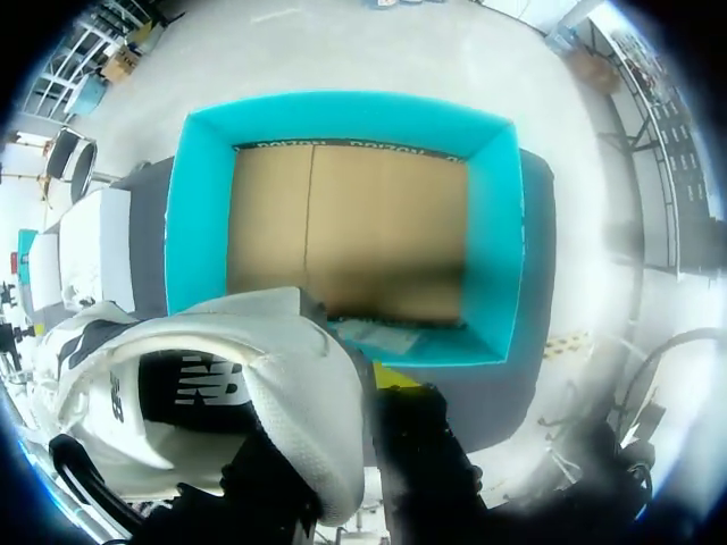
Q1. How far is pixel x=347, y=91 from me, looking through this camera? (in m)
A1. 0.196 m

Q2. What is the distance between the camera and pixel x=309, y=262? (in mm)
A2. 366 mm

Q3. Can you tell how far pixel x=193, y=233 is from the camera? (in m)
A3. 0.266 m

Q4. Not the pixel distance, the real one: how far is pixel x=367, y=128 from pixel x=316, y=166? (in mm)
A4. 106 mm

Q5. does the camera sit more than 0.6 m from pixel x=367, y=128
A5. no

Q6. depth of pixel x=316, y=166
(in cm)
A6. 34.7 cm

